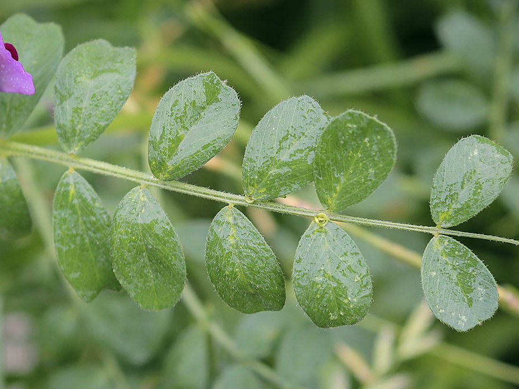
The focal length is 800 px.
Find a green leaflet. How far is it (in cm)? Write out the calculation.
Location: (82, 237)
Endpoints: (69, 171), (94, 296)
Apparent size = sqrt((94 - 69)^2 + (296 - 171)^2) = 127 px
True size ≈ 1.7 cm
Distance = focal length * true size / apparent size = 800 * 1.7 / 127 = 10.7 cm
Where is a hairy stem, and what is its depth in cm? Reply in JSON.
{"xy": [233, 197], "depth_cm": 10.0}
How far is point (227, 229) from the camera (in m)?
0.101
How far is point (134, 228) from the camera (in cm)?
10.2
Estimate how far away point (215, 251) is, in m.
0.102
